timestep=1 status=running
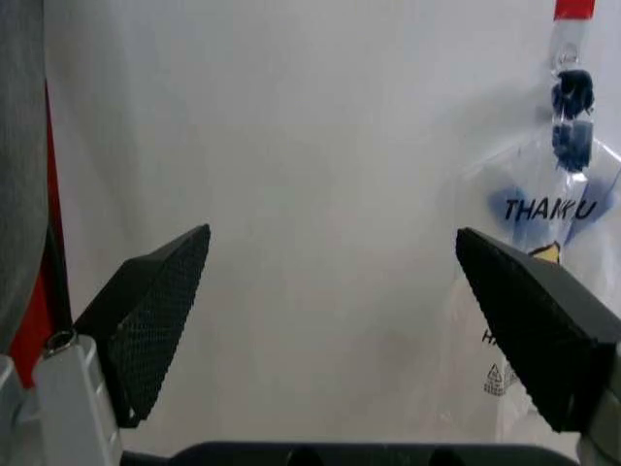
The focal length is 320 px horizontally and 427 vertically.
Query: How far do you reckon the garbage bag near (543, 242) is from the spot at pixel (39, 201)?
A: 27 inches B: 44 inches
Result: A: 27 inches
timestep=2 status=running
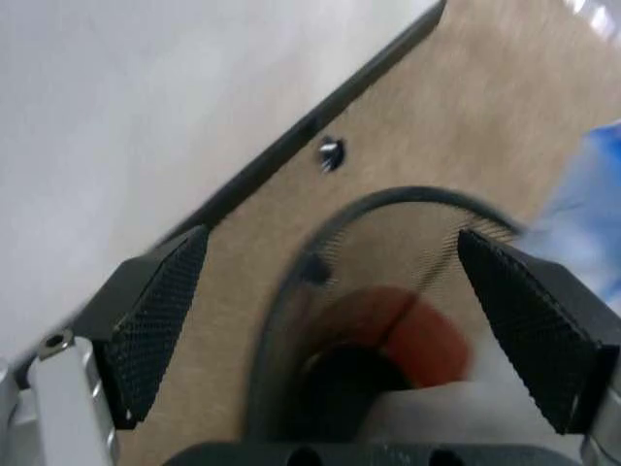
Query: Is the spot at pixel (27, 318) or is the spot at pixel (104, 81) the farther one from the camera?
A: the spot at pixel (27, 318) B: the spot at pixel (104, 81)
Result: A: the spot at pixel (27, 318)
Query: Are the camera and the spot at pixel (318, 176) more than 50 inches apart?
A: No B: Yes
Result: A: No
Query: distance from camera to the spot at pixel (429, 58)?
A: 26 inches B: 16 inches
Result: A: 26 inches
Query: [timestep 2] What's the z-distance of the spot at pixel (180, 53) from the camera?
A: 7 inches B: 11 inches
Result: B: 11 inches
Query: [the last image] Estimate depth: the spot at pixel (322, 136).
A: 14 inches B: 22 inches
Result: B: 22 inches
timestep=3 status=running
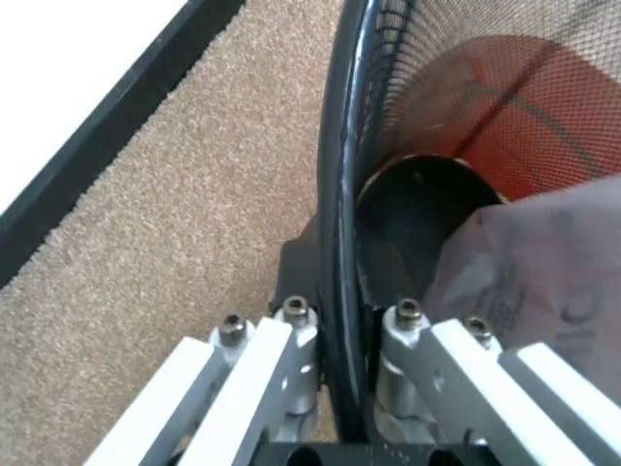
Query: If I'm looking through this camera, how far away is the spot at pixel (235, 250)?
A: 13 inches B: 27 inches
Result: A: 13 inches
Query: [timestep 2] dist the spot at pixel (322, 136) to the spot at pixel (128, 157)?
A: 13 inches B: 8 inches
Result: A: 13 inches
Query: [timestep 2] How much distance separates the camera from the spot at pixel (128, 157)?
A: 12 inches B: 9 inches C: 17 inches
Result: A: 12 inches
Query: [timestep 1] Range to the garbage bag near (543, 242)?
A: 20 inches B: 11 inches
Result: A: 20 inches
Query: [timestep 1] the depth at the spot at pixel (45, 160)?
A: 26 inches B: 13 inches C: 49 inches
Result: B: 13 inches
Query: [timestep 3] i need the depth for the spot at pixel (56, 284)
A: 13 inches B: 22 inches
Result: A: 13 inches
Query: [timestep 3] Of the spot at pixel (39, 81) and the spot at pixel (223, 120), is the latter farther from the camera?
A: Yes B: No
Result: A: Yes
